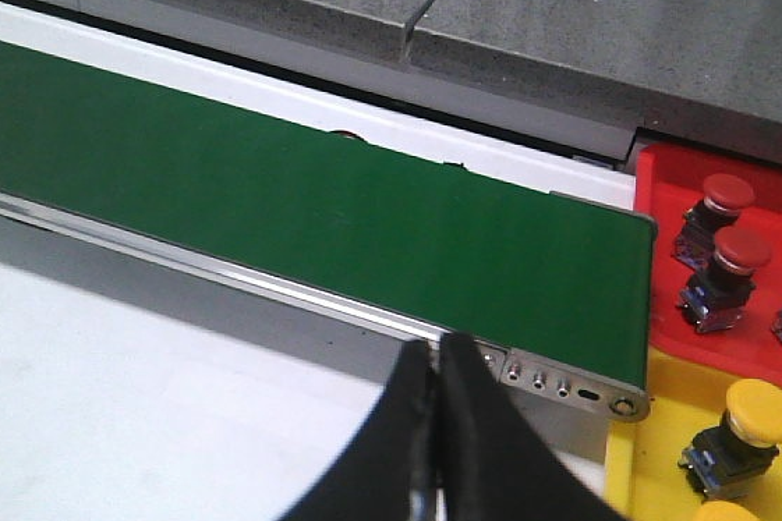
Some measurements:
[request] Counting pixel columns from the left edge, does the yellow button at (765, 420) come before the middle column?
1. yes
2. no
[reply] 2
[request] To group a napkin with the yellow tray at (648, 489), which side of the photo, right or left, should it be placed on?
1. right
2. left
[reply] 1
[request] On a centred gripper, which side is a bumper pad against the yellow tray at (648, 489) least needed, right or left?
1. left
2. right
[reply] 1
